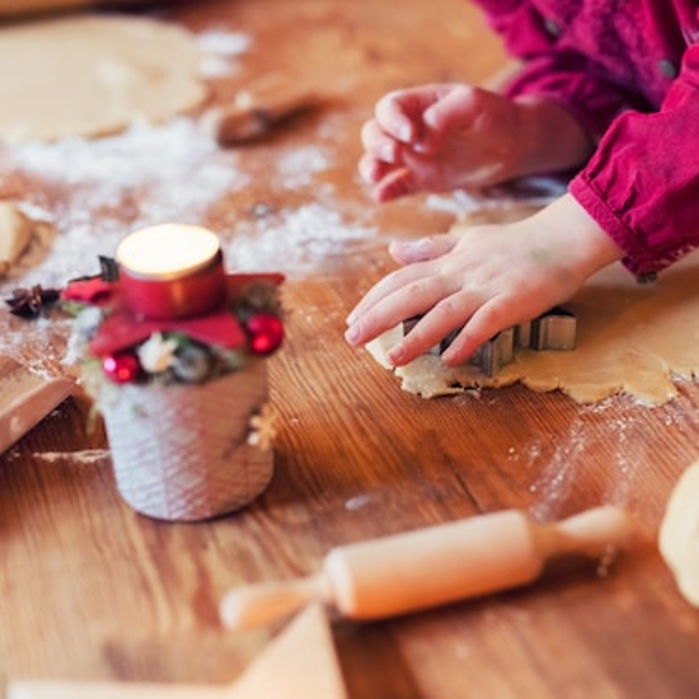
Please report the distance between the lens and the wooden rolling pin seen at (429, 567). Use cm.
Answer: 62.4 cm
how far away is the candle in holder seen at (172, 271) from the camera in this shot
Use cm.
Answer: 63.3 cm
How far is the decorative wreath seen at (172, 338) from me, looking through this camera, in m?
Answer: 0.634 m
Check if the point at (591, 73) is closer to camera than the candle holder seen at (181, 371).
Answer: No
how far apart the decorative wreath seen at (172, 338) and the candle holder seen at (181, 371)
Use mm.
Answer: 13 mm
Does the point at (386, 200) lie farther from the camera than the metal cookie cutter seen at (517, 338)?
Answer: Yes
